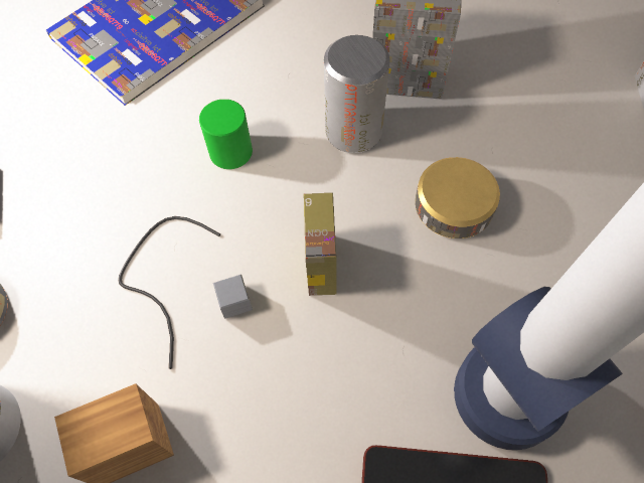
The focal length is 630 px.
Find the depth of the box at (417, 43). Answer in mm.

684 millimetres

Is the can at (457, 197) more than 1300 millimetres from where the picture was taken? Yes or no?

no

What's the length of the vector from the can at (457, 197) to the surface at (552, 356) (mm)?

258 millimetres

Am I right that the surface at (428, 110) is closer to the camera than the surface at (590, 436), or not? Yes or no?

no

